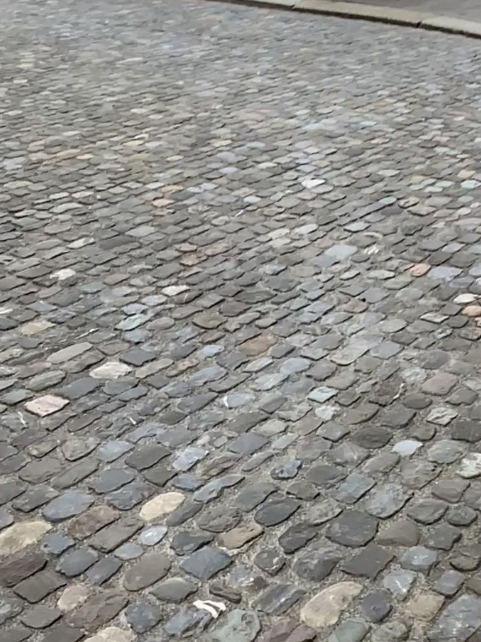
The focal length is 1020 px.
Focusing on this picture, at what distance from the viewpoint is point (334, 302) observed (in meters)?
3.63

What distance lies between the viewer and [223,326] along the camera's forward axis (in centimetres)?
346

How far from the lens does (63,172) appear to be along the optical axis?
16.5 ft

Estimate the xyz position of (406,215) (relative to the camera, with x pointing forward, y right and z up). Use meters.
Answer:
(4.47, 0.72, 0.46)

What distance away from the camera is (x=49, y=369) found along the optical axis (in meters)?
3.20

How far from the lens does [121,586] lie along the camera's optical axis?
2.24 metres

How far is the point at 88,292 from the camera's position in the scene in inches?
147

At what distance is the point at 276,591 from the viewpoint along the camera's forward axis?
7.29ft

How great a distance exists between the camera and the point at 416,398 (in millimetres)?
2994

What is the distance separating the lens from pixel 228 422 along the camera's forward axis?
2.89 meters

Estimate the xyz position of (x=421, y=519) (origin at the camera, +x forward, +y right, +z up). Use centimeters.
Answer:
(245, 44, -48)
